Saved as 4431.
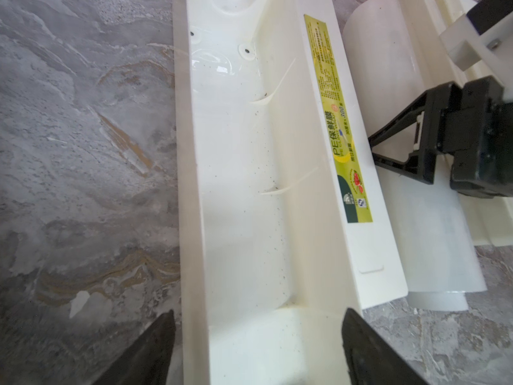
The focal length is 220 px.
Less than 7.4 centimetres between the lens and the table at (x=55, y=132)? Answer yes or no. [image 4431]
No.
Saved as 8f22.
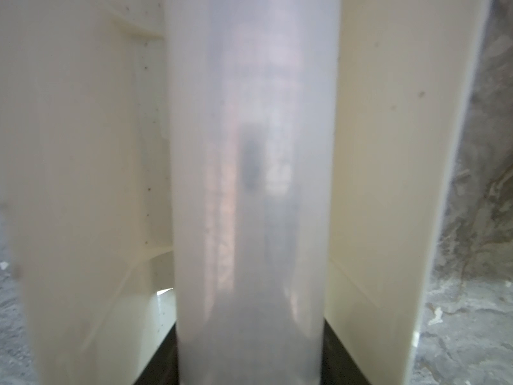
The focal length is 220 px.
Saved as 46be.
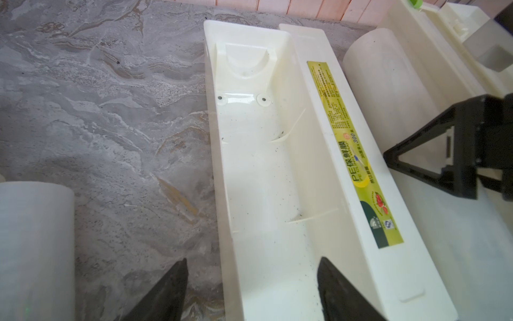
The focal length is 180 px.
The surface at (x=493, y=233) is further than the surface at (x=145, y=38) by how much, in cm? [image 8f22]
6.3
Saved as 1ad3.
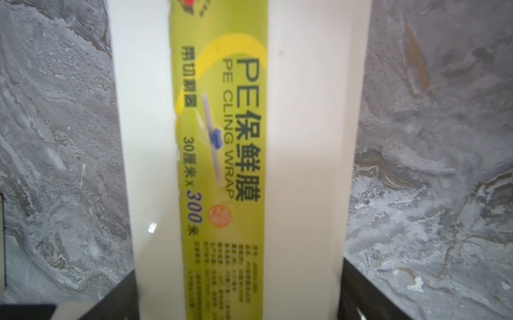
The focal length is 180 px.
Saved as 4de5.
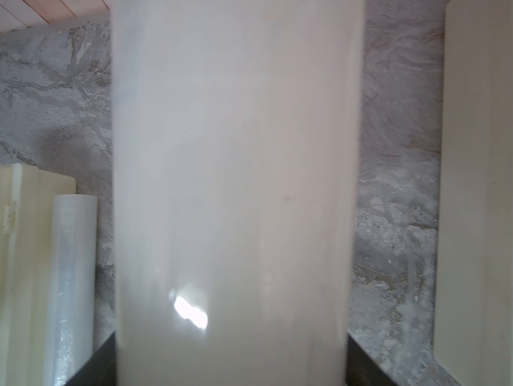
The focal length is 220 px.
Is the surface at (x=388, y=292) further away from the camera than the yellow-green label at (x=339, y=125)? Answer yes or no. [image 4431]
No.
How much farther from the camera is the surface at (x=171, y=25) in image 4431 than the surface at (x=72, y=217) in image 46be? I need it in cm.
6.9
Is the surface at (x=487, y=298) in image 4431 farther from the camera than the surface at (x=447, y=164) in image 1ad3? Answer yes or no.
Yes.
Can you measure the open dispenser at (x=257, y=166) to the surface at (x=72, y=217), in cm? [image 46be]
14.7
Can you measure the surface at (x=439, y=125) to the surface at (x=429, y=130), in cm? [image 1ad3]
0.7
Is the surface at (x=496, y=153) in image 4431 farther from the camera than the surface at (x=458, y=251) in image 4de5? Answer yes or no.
No.
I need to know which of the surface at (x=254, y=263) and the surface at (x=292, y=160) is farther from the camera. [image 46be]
surface at (x=292, y=160)
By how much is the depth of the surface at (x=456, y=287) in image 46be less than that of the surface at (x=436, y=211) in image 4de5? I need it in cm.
10.0
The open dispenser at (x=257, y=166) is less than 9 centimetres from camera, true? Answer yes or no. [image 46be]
No.
